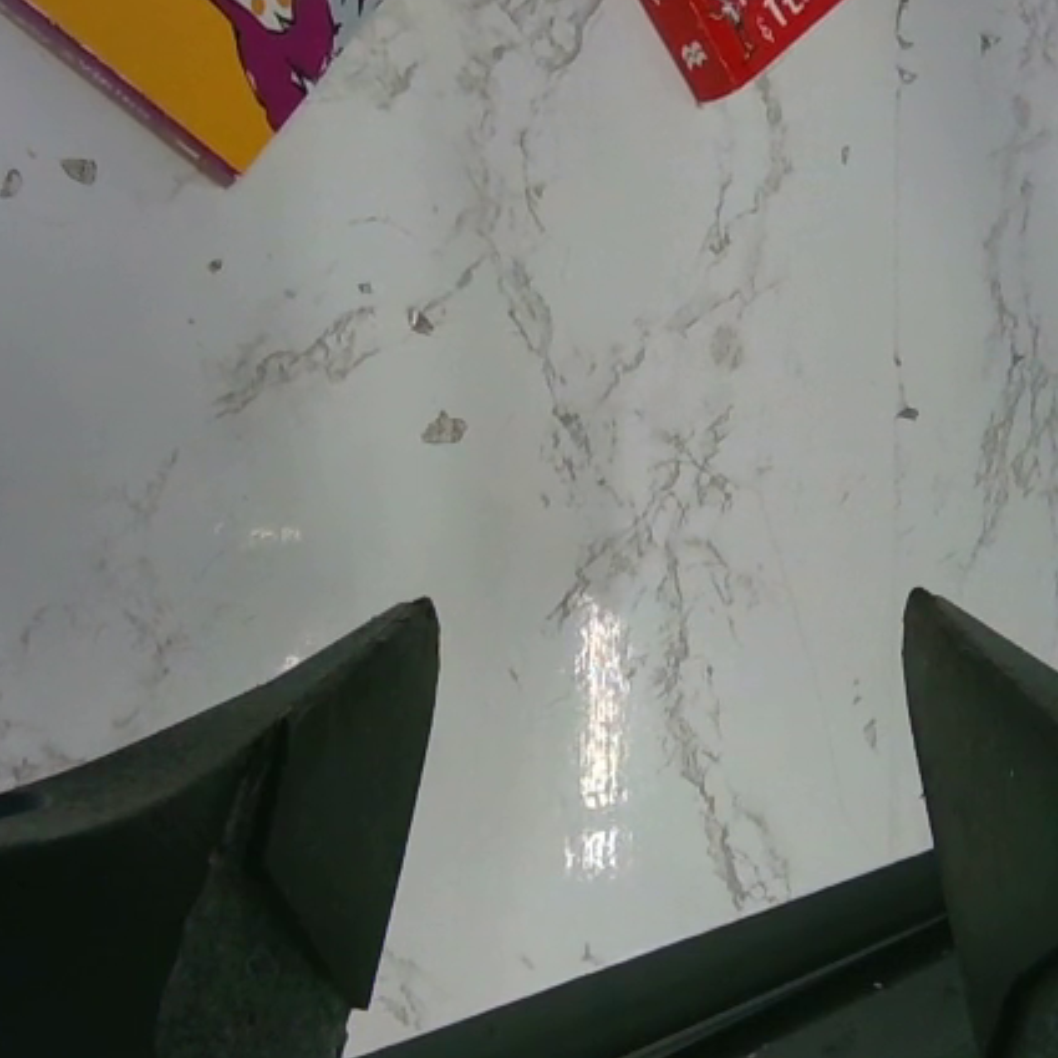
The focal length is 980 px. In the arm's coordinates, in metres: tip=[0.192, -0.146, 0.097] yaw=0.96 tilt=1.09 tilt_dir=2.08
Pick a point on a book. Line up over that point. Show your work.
Book: pixel (207, 11)
Going straight down, the gripper lands at: (409, 598)
Gap right in the image ≈ -0.049 m
Gap up in the image ≈ 0.111 m
Image right, in the arm's axes = (cos(yaw), sin(yaw)) = (cos(0.96), sin(0.96)) = (0.574, 0.819)
Image up, in the arm's axes = (-sin(yaw), cos(yaw)) = (-0.819, 0.574)
Move = gap right × image right + gap up × image up = -0.049 × (0.574, 0.819) + 0.111 × (-0.819, 0.574) = (-0.119, 0.024) m
Target = tip + move = (0.192, -0.146) + (-0.119, 0.024) = (0.073, -0.122) m
Length of the move = √((-0.119)² + 0.024²) = 0.121 m
Lined up before moving (within 0.02 m)? 0.121 ≥ 0.02, so no
